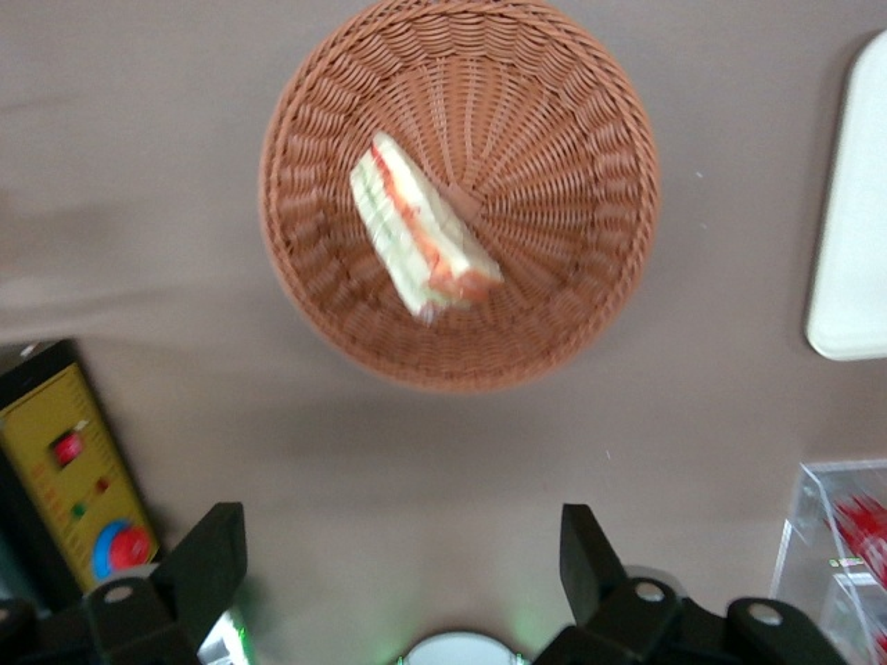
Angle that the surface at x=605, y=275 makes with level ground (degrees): 58°
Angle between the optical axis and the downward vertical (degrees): 23°
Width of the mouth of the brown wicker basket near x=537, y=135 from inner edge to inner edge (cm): 27.5 cm
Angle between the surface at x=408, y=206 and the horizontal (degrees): 47°
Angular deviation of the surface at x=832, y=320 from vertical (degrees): 87°
